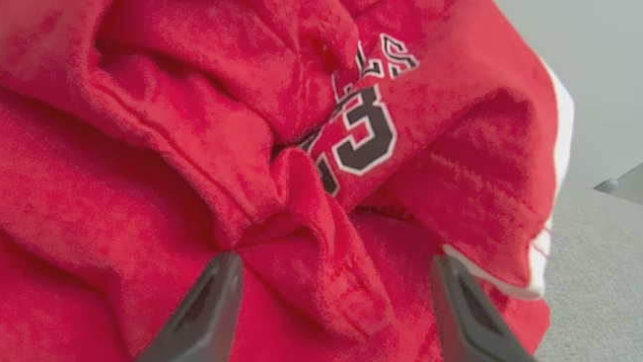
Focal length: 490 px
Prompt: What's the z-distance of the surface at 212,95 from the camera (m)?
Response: 0.108

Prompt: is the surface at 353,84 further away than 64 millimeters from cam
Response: yes

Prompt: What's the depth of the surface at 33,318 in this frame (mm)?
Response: 93

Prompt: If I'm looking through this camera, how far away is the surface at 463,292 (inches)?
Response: 3.7

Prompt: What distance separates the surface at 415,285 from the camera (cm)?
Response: 12.9

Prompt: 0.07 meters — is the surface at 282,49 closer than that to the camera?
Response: no

